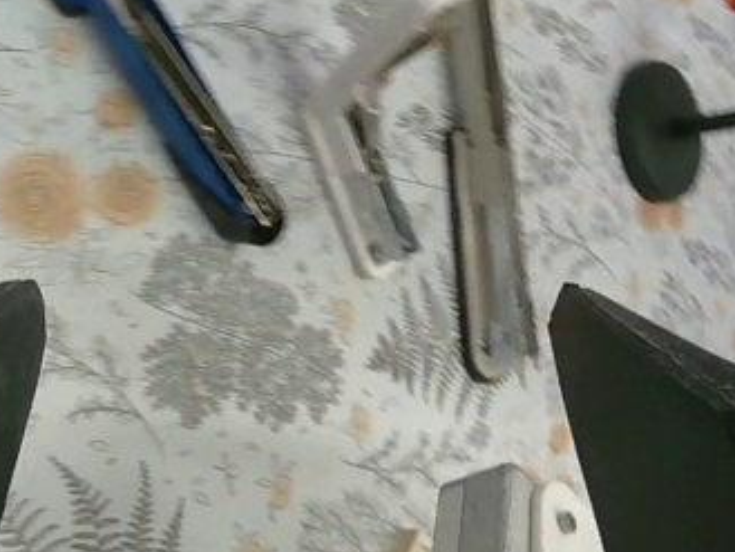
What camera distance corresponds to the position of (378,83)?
432 mm

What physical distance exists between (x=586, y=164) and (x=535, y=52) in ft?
0.30

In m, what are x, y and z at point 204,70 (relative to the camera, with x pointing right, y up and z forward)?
(-0.080, 0.101, 0.421)

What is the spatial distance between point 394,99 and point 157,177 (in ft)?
0.56

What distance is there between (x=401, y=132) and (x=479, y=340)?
0.13 metres

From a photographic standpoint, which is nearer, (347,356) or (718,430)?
(718,430)

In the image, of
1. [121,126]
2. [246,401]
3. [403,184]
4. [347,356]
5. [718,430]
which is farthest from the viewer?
[403,184]

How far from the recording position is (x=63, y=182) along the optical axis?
370 mm

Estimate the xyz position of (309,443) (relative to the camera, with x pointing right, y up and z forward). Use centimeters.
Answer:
(-3.0, -8.6, 45.9)

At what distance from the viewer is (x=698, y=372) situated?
4.21 inches

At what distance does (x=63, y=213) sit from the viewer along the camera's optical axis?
1.213 ft

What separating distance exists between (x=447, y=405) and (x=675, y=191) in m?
0.29

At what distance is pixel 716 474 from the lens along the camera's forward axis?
0.319 ft

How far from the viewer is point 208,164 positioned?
0.39 meters

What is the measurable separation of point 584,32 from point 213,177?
1.229ft

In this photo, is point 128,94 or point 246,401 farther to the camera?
point 246,401

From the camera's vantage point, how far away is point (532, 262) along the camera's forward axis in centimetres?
59.6

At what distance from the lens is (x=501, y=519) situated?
0.23 metres

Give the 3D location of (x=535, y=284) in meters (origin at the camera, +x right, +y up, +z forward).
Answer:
(0.111, -0.005, 0.596)

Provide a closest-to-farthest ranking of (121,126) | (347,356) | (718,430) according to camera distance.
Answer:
(718,430) < (121,126) < (347,356)

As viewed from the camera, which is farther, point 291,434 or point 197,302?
point 291,434

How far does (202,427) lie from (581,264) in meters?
0.33

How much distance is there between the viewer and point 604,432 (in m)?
0.13
